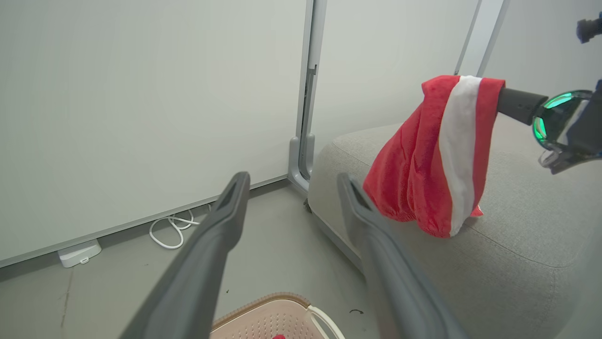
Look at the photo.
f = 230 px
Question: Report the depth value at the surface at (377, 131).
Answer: Approximately 68.0 cm

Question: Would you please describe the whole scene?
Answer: Two dark gripper fingers reach into view above a grey floor, with the rim of a light pink basket below them. On the right, a red and white cloth hangs from another robot arm over a rounded grey upholstered seat. Behind them are plain whitish panels, with a white power strip and cable on the floor to the left.

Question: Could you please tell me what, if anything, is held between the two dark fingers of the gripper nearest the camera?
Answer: Nothing

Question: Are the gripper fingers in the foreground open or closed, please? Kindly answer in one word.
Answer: Open

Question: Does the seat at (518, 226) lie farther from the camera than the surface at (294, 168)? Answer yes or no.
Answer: No

